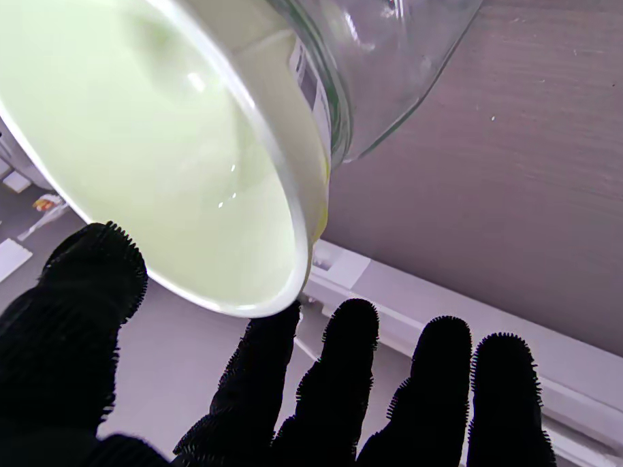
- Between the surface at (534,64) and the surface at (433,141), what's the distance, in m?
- 0.091 m
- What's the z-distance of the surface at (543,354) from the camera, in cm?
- 39.0 cm
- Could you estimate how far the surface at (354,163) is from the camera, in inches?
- 14.6 in
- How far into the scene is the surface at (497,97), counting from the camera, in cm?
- 23.9 cm
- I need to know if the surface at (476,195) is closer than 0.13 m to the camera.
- nope
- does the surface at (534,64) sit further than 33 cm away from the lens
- nope
